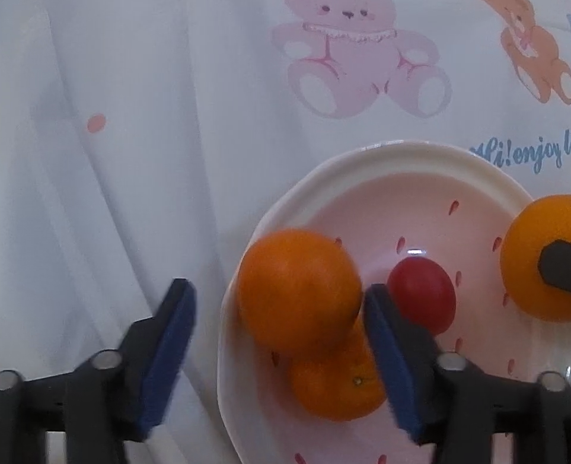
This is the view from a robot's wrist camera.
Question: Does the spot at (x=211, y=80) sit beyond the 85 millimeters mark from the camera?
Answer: Yes.

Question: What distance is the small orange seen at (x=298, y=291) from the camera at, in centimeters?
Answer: Approximately 11.5 centimeters.

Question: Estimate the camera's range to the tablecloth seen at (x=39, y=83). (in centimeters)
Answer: Approximately 14.0 centimeters.

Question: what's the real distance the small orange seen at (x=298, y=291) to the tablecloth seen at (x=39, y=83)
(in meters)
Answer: About 0.157 meters.

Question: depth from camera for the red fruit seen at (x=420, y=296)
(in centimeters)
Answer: Somewhere near 15.0 centimeters.

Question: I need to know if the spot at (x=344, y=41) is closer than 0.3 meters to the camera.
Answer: Yes.

